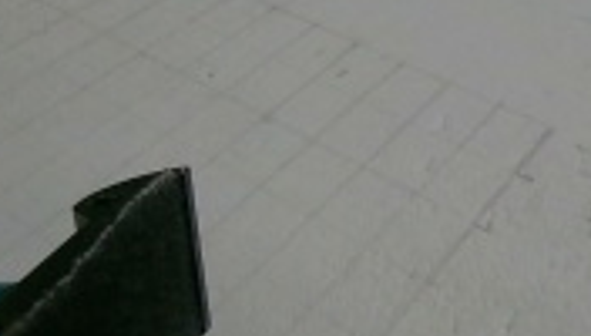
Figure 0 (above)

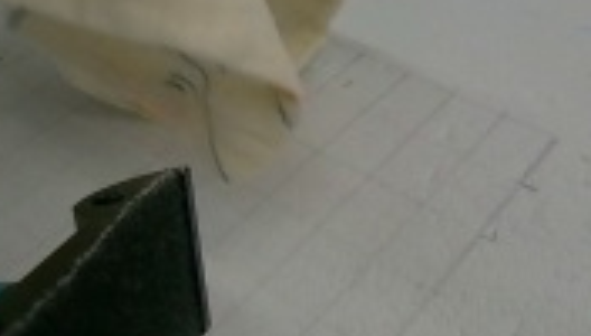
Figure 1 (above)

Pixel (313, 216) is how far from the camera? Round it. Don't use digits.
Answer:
Twenty-one centimetres
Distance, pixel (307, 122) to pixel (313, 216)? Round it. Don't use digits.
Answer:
Four centimetres
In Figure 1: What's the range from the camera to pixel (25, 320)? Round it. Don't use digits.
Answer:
Seven centimetres
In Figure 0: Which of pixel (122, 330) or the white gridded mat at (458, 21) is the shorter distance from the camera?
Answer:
Pixel (122, 330)
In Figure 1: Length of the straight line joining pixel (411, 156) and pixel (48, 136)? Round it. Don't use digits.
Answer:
Twelve centimetres
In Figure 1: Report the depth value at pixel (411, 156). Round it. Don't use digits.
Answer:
Twenty-three centimetres
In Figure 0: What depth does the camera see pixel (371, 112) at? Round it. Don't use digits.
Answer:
Twenty-four centimetres
